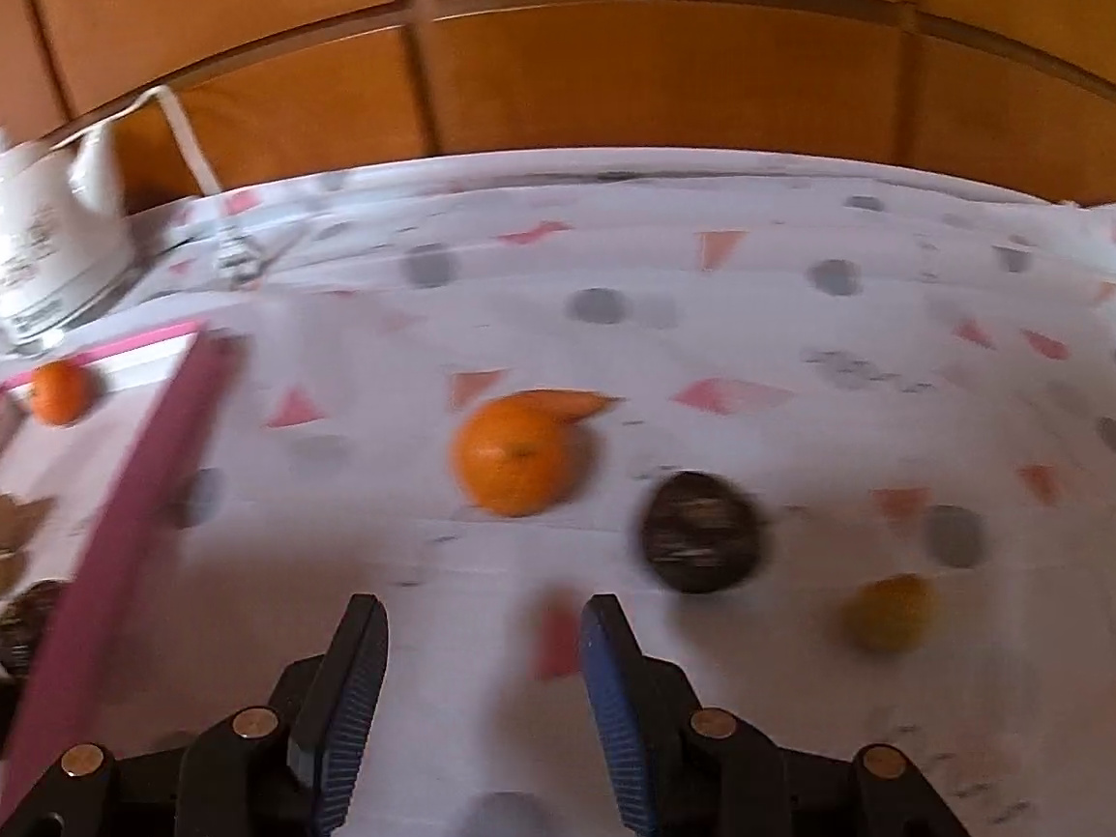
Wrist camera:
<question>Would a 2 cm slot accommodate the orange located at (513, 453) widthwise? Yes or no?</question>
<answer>No</answer>
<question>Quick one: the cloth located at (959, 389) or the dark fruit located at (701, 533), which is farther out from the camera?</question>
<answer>The cloth</answer>
